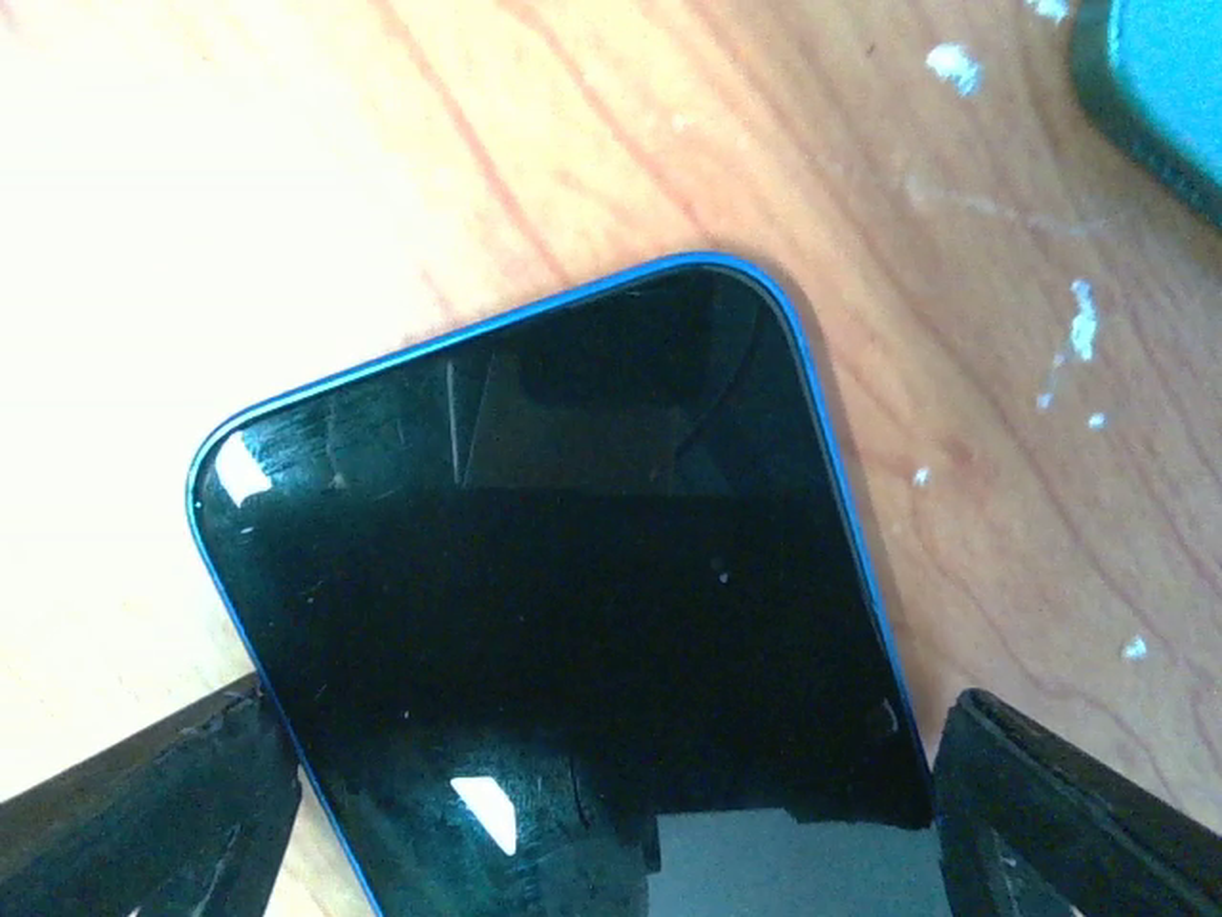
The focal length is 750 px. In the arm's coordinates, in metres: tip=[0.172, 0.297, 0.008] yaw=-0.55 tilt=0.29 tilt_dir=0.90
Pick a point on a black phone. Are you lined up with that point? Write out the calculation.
Black phone: pixel (541, 564)
Spot straight below the gripper: (621, 709)
Offset right in the image ~ -0.010 m
Offset up in the image ~ 0.020 m
Image right, in the arm's axes = (cos(yaw), sin(yaw)) = (cos(-0.55), sin(-0.55)) = (0.853, -0.523)
Image up, in the arm's axes = (-sin(yaw), cos(yaw)) = (0.523, 0.853)
Move = offset right * image right + offset up * image up = -0.010 * (0.853, -0.523) + 0.020 * (0.523, 0.853) = (0.002, 0.022) m
Goal = tip + move = (0.172, 0.297) + (0.002, 0.022) = (0.174, 0.319) m
Length of the move = sqrt(0.002**2 + 0.022**2) = 0.022 m
Lined up (within 0.02 m)? 0.022 >= 0.02, so no
